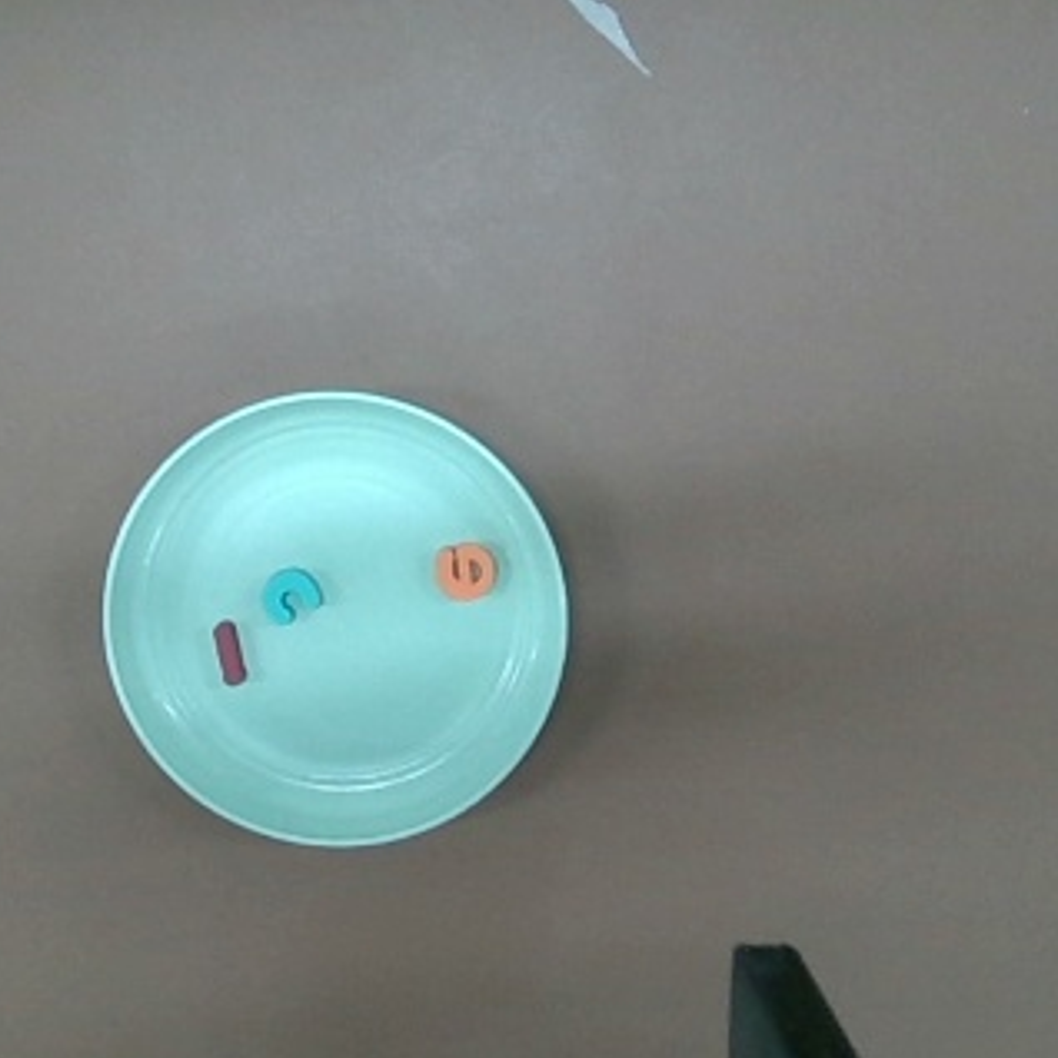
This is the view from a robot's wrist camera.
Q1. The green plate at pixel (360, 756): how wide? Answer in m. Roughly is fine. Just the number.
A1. 0.20

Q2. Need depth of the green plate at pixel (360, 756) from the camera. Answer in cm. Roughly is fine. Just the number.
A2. 58

